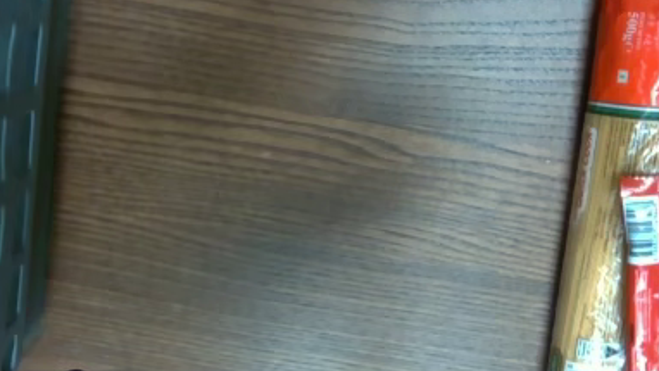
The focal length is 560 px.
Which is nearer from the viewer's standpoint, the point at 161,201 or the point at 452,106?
the point at 452,106

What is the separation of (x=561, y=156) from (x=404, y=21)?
0.11 meters

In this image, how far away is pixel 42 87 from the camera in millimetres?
278

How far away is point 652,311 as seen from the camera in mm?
254

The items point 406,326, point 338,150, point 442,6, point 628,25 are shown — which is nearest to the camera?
point 628,25

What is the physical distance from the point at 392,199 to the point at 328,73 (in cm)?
7.3

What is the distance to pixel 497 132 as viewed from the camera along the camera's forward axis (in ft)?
0.92

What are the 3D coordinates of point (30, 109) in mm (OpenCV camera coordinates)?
(-135, -34, 271)

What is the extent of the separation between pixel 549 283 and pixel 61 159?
27.0 centimetres

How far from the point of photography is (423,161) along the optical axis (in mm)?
289

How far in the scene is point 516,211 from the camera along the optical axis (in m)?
0.29

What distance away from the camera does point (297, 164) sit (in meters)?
0.30

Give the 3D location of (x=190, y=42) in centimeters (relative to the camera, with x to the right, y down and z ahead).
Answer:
(-6.7, -7.0, 28.7)

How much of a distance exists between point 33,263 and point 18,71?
0.11 m

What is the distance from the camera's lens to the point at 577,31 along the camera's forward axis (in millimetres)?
266

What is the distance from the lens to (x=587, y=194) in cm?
26.6

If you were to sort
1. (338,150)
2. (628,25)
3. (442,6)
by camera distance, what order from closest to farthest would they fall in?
(628,25), (442,6), (338,150)

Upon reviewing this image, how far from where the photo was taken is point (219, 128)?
0.29m

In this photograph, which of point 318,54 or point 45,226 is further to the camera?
point 45,226

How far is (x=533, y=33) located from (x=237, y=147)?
0.16 metres

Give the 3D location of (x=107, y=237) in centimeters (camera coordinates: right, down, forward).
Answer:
(-11.9, 2.8, 31.6)

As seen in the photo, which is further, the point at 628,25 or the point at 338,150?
the point at 338,150

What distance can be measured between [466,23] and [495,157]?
0.07 m
